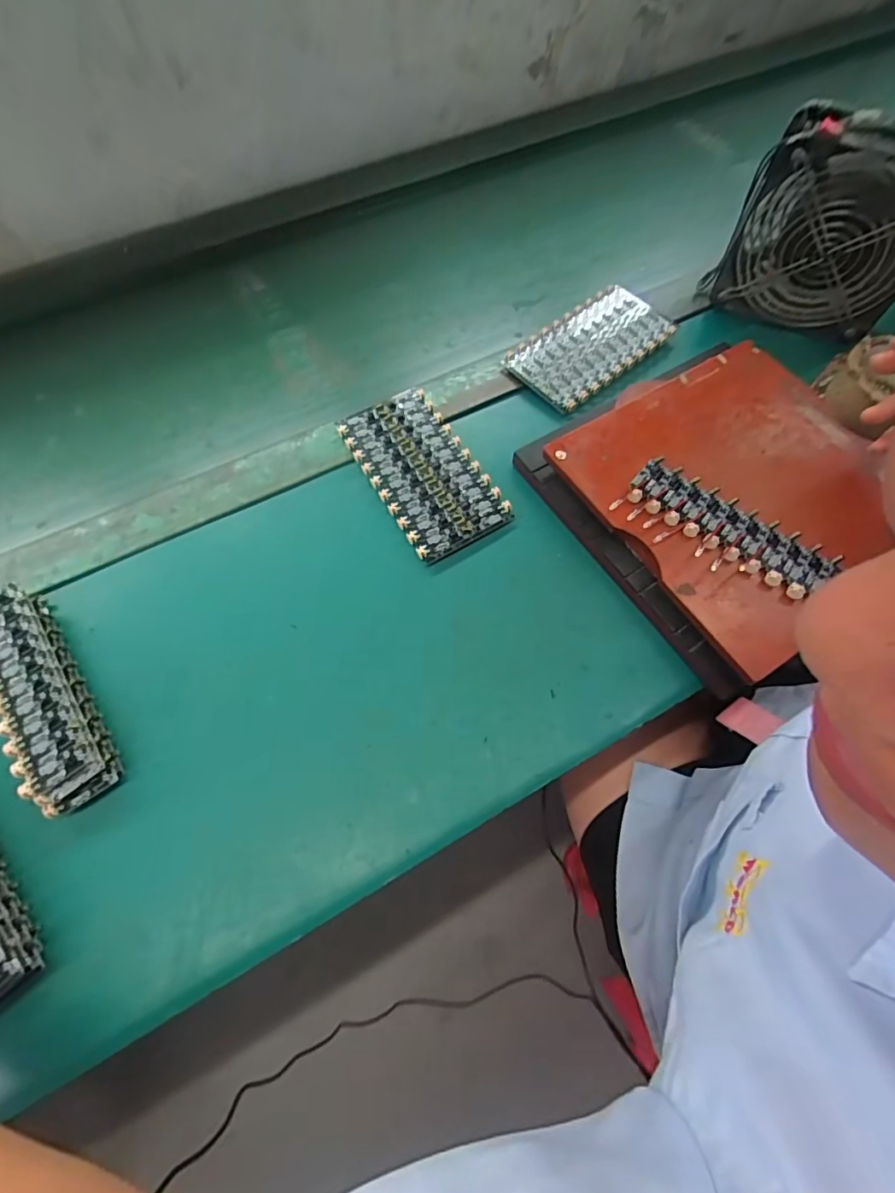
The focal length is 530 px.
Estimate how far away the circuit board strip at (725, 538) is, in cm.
38.6
